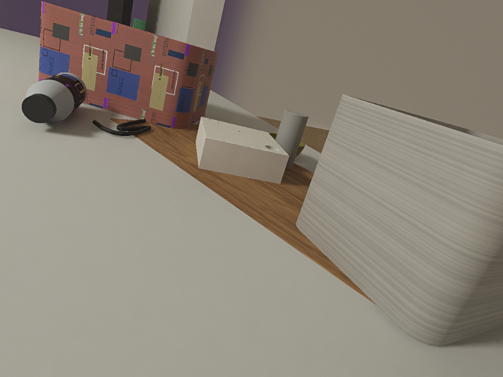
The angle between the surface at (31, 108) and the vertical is 0 degrees.
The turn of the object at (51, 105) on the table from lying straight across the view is 75 degrees.
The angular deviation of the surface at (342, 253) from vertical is 0 degrees.
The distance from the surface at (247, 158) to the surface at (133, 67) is 250 millimetres.
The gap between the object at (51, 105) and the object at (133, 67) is 32 millimetres.
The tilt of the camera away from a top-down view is 70 degrees.
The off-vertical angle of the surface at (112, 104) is 0 degrees.
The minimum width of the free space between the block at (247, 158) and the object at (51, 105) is 158 millimetres.
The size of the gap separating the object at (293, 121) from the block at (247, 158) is 6 millimetres.
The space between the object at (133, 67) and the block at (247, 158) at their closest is 61 millimetres.
